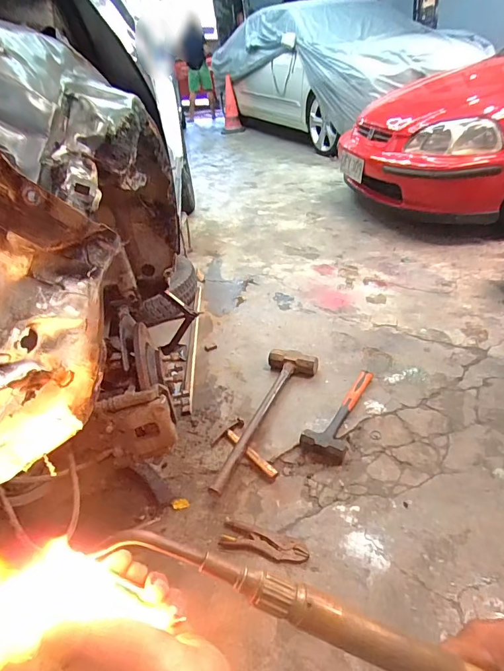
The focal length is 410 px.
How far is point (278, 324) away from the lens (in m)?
1.679

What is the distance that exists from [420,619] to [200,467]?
0.614m

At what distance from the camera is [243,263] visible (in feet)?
7.054

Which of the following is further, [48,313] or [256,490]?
[256,490]

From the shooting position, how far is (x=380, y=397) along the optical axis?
1.293 m

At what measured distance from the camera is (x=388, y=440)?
116.2 cm

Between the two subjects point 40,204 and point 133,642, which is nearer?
point 133,642

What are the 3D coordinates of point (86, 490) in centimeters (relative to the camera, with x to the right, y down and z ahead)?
(-43.7, 40.9, 108.6)

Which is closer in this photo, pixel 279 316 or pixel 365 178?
pixel 279 316

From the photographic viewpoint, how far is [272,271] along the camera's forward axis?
2.044 metres

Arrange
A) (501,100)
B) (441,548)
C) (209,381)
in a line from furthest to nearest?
(501,100)
(209,381)
(441,548)

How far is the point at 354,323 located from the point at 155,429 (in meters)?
1.061

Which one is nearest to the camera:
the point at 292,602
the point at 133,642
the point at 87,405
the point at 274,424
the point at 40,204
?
the point at 133,642

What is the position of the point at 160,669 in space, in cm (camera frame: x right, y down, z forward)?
(-5.3, 19.5, 24.0)

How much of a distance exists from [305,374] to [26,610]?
113.5 centimetres

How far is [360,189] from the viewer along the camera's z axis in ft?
7.999

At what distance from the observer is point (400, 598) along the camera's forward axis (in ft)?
2.599

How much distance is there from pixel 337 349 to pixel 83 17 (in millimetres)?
1187

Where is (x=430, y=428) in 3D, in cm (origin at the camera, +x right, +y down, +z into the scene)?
(51.0, 26.5, 117.4)

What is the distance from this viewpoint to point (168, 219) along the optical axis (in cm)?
109.0

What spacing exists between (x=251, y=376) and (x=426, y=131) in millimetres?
1827

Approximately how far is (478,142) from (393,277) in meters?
0.910

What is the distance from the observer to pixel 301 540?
91.8 centimetres
